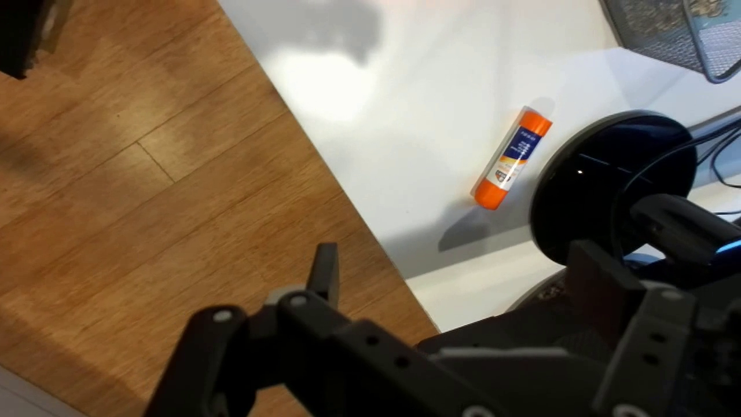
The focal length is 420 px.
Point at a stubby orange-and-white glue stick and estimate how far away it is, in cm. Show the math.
Pixel: (513, 160)
Edges: (481, 205), (539, 115)
Span in pixels = √((539 - 481)² + (205 - 115)²) = 107 px
True span ≈ 10.4 cm
Depth = focal length × true span / span in pixels = 420 × 10.4 / 107 = 40.8 cm
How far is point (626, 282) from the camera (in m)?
0.13
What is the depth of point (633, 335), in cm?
9.3
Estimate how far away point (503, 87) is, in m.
0.41
